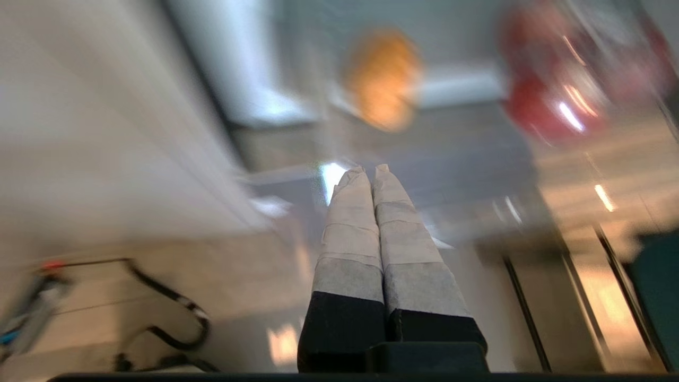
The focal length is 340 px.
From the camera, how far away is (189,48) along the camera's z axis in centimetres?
27.4

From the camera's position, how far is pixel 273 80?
12.91 inches

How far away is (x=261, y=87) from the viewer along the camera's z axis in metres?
0.33

